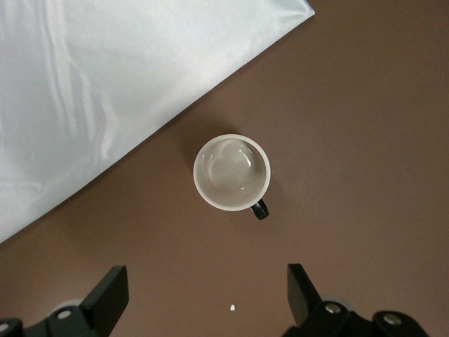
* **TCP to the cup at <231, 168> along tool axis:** 26 cm
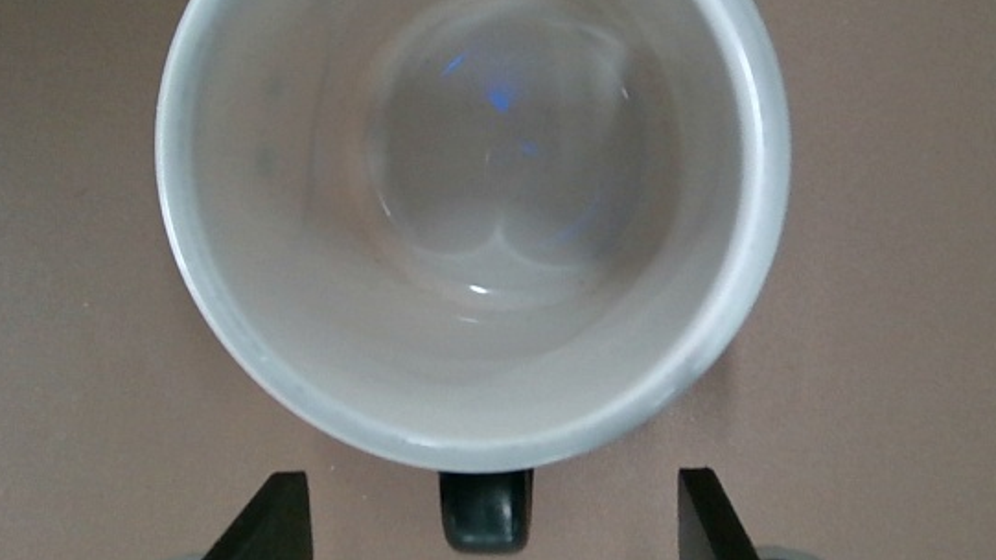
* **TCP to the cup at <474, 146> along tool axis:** 3 cm
